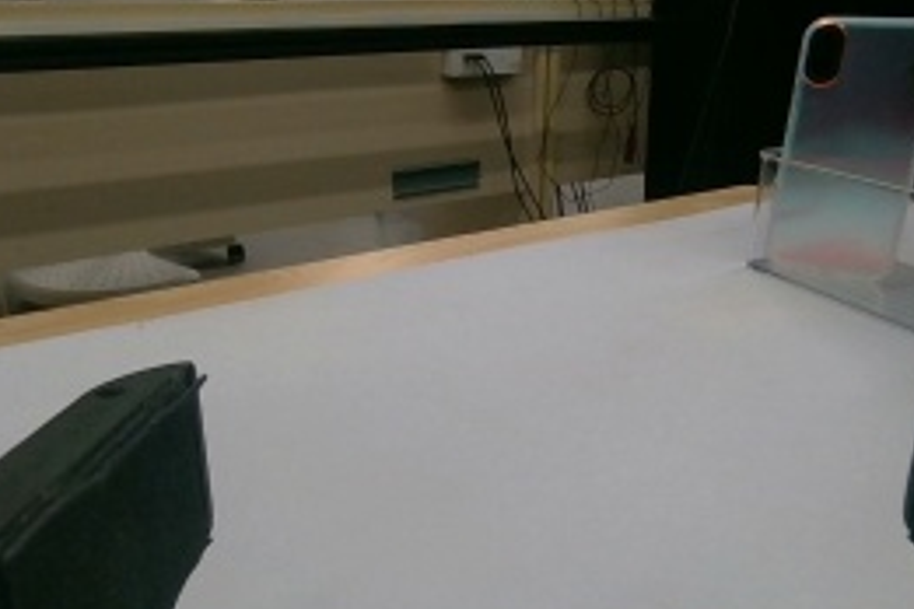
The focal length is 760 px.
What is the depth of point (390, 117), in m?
1.512
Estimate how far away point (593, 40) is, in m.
1.364
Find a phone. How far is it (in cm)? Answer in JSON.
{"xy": [863, 110], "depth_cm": 43.0}
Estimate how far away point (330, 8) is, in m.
1.280
